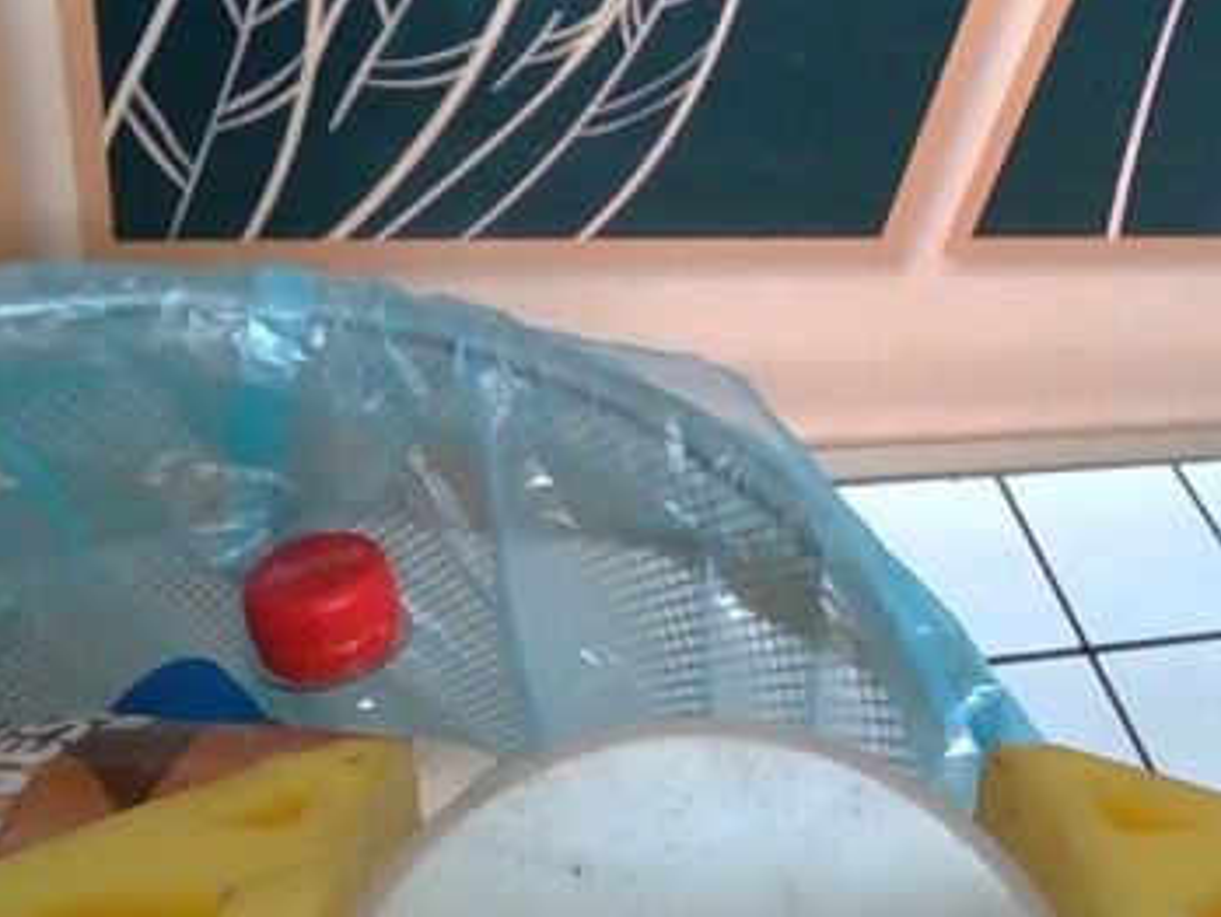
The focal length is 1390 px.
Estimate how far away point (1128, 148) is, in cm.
59.2
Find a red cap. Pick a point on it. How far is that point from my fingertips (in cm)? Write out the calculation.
Where the fingertips would meet: pixel (678, 816), depth ≈ 9.4 cm
Red cap: pixel (327, 621), depth ≈ 25.4 cm
Ahead = object depth - fingertip depth = 25.4 - 9.4 = 16.0 cm
Right of the fingertips ≈ -6.2 cm
Down from the fingertips ≈ 2.3 cm
Total distance = sqrt(ahead^2 + right^2 + down^2) = sqrt(16.0^2 + (-6.2)^2 + 2.3^2) = 17.3 cm
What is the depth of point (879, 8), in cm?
51.2
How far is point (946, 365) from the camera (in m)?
0.66
